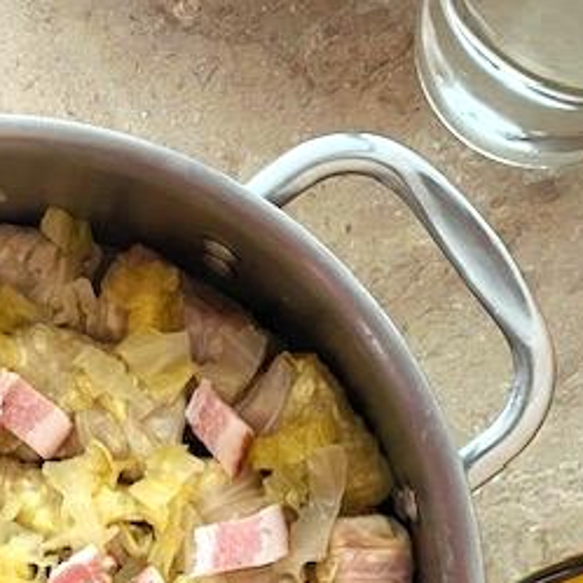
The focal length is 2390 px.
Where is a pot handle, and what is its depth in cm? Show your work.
Location: (462, 256)
Edge pixels: (340, 134), (546, 410)
Size in pixels = sqrt((546 - 340)^2 + (410 - 134)^2) = 344 px
Physical size ≈ 11.0 cm
Depth = focal length * physical size / size in pixels = 2390 * 11.0 / 344 = 76.4 cm
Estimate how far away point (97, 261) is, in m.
0.816
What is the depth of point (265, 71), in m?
0.873
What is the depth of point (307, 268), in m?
0.750
